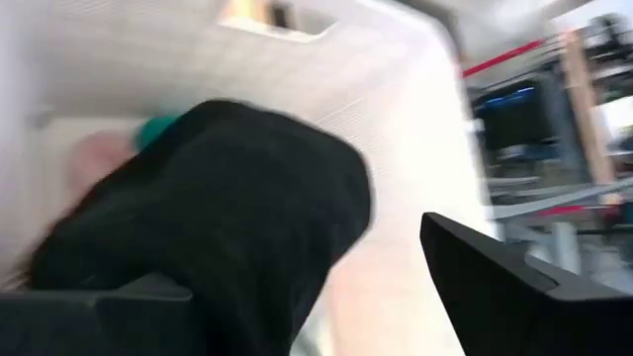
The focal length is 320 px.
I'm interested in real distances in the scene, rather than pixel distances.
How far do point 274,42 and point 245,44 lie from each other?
21mm

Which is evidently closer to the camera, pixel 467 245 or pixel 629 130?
pixel 467 245

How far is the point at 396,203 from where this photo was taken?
30.9 centimetres

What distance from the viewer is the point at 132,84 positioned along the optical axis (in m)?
0.251

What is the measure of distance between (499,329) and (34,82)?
0.302 m

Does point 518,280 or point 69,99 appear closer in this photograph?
point 518,280

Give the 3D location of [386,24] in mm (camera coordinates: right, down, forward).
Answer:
(53, -114, 236)

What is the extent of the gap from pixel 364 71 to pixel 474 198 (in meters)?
0.144

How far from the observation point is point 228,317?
71mm

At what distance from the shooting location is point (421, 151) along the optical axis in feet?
0.945

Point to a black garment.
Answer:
(219, 198)

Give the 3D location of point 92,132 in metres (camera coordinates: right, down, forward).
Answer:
(-0.198, -0.041, 0.283)

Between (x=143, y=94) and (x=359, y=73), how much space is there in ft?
0.607

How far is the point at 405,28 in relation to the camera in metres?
0.248

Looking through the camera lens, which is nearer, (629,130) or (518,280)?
(518,280)

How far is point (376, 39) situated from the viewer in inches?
9.75

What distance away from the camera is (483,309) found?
74 mm

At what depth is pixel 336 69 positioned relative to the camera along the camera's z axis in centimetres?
27.9
